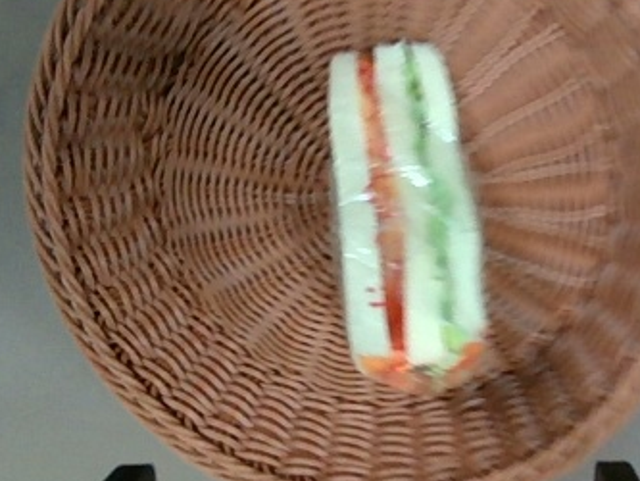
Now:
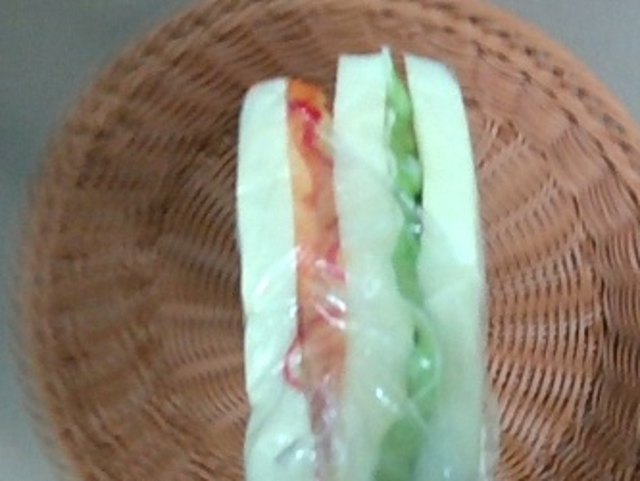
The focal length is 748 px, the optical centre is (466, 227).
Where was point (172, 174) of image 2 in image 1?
[195, 23]
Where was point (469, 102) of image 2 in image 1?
out of view
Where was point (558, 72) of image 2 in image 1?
out of view
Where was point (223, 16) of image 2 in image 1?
out of view
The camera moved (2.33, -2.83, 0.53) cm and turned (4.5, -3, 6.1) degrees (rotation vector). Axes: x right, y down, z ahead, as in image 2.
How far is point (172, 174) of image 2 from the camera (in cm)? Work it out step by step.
Same point in image 1: (195, 23)
Lens distortion: small
Without the rotation = (195, 23) rotated by (-4.5, 3, -6.1) degrees = (226, 115)
Shift in y = 115 − 174 = -59 px
Pixels from centre = 115 − 227 = -112 px
Depth = (focal length × move down − pixels from centre × move ahead) / shift = (748 × (-2.83) − (-112) × 0.53) / (-59) = (-2116.84 − (-59.36)) / (-59) = -2057.48 / (-59) = 34.9 cm
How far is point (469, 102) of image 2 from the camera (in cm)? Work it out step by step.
Same point in image 1: out of view, so can't triangulate
Depth by eye ≈ 32.4 cm
